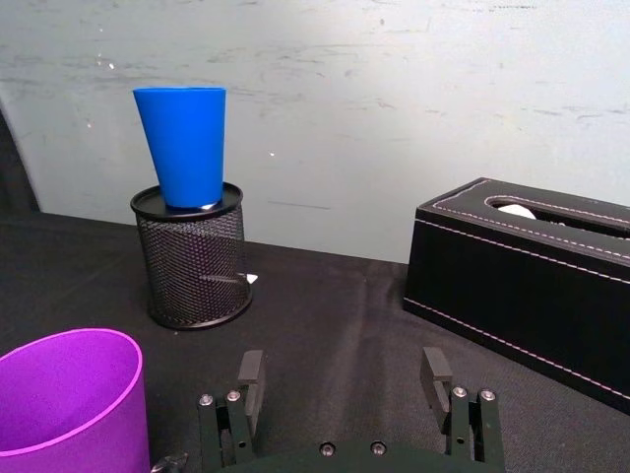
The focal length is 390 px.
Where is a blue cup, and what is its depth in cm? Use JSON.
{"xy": [183, 147], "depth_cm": 26.3}
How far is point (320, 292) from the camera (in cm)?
36.3
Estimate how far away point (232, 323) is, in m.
0.317
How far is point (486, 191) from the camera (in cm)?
34.4
